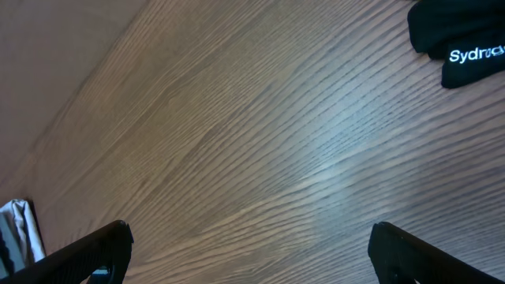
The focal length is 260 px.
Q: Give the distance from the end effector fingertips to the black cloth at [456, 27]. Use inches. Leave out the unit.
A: 9.4
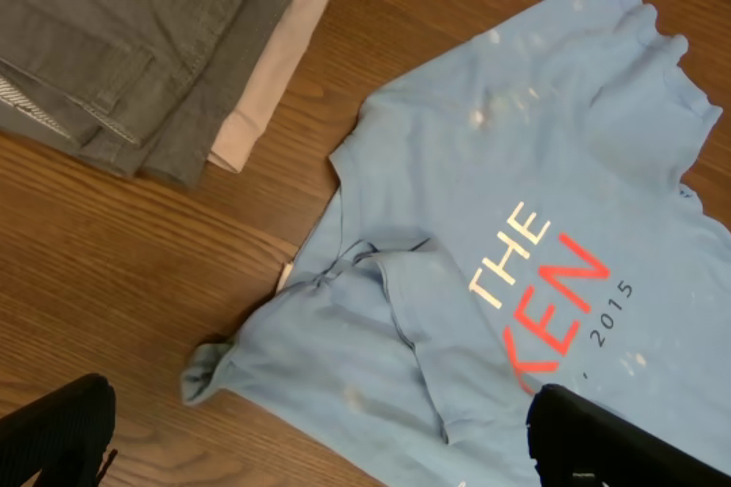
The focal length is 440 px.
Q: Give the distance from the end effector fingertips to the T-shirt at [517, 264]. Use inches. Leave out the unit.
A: 12.1
